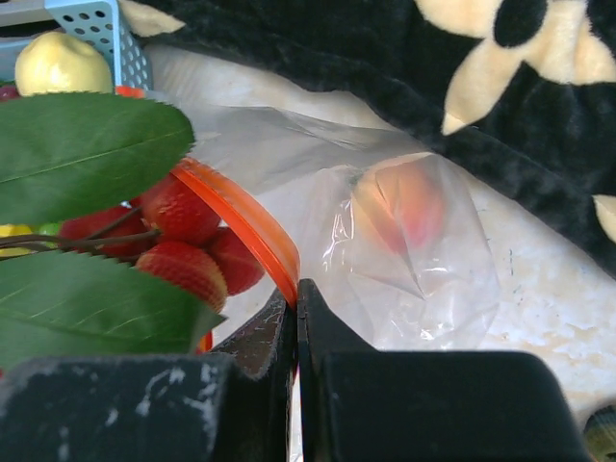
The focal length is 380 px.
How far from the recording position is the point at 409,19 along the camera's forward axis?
0.252 m

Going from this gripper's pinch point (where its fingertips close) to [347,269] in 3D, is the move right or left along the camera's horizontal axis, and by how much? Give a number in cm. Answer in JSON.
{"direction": "right", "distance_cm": 4.1}

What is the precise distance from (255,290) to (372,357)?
334mm

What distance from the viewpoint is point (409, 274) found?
0.339 m

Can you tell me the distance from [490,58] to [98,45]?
0.355 metres

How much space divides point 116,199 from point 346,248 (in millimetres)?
249

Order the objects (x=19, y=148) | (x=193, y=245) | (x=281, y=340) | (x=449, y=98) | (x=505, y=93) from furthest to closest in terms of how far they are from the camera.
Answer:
(x=449, y=98)
(x=505, y=93)
(x=193, y=245)
(x=19, y=148)
(x=281, y=340)

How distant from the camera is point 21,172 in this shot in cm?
11.4

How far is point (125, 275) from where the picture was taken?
0.113m

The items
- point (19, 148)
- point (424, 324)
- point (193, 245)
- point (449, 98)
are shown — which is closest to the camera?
point (19, 148)

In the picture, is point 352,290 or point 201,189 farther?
point 352,290

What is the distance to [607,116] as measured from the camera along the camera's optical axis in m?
0.245

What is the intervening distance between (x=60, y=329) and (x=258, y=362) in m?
0.071

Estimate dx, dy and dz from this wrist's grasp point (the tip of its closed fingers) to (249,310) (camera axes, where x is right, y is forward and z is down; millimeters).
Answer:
(-51, 210, 52)

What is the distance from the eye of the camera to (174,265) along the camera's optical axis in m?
0.135

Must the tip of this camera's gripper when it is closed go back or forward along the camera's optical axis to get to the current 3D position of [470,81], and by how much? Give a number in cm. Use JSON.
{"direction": "forward", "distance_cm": 11.6}

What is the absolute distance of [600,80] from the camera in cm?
23.9

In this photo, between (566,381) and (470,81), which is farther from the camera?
(566,381)

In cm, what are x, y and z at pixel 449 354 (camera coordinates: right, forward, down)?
(1.3, 3.5, 1.1)

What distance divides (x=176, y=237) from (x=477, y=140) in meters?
0.248

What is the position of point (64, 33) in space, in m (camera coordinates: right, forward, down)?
(-0.227, 0.349, -0.188)

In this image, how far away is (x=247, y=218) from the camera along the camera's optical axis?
0.122 meters

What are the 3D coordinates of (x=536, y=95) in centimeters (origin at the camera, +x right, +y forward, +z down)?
(15.6, 25.4, -9.4)

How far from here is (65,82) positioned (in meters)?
0.329

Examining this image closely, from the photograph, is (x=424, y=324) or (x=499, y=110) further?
(x=424, y=324)

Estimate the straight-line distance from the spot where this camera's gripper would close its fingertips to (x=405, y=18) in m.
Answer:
0.208

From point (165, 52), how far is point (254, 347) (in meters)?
0.415
